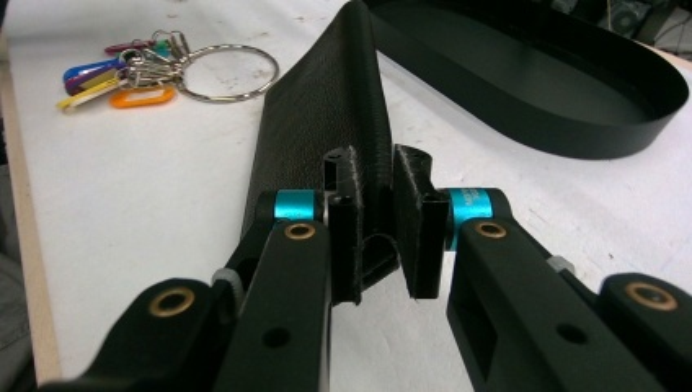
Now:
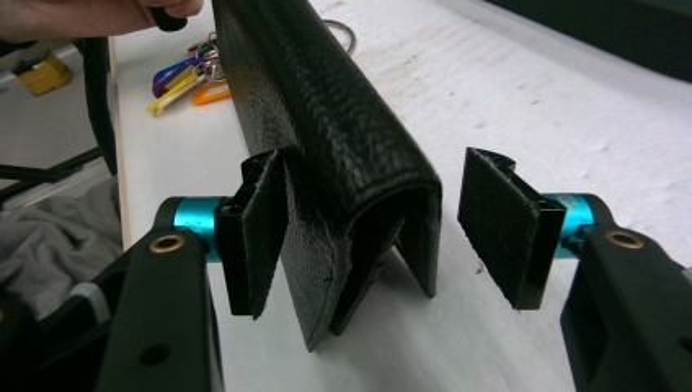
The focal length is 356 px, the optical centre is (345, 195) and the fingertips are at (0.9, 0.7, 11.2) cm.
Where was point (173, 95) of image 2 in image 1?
[91, 95]
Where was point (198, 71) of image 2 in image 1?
[120, 74]
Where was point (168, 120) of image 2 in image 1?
[82, 118]
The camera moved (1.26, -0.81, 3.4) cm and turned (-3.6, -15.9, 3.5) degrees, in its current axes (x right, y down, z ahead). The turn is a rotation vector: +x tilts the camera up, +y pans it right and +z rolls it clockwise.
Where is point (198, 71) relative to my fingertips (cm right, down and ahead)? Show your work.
Same point in image 1: (120, 74)
Lens distortion: small
Corrected for the turn = (120, 74) rotated by (3.6, 15.9, -3.5) degrees = (231, 75)
Shift in x = 231 - 198 = 33 px
Pixels from centre = 231 - 345 = -114 px
Depth = (focal length * move right - pixels from centre * move ahead) / shift = (356 * 1.26 - (-114) * 3.4) / 33 = (448.56 - (-387.6)) / 33 = 836.16 / 33 = 25.3 cm
Right of the camera = (x - centre x) * depth / focal length = (198 - 345) * 25.3 / 356 = -10.4 cm
Down from the camera = (y - centre y) * depth / focal length = (71 - 195) * 25.3 / 356 = -8.8 cm
From the fingertips = (right, down, depth) - fingertips = (-10.4, -8.8, 25.3) - (0.9, 0.7, 11.2) = (-11.3, -9.5, 14.1) cm
Is that point where the fingertips would close? no
